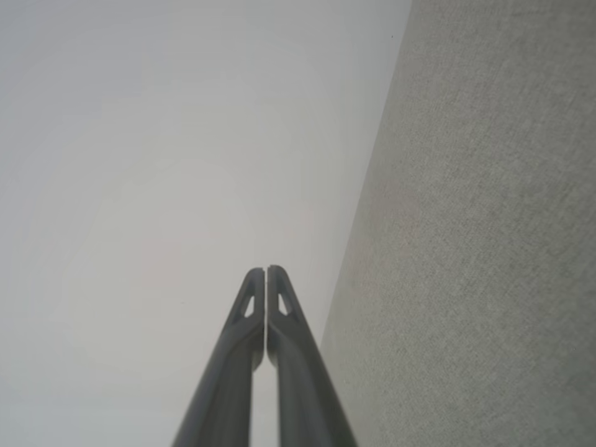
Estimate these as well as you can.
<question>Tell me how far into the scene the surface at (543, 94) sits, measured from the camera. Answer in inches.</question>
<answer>around 6.1in</answer>
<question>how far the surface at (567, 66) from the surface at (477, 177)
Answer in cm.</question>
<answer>around 6.9cm</answer>
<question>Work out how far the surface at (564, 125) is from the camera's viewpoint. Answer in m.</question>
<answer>around 0.145m</answer>
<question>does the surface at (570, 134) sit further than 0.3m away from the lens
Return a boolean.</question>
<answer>false</answer>
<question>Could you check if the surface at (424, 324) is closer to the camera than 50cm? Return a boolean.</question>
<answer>true</answer>
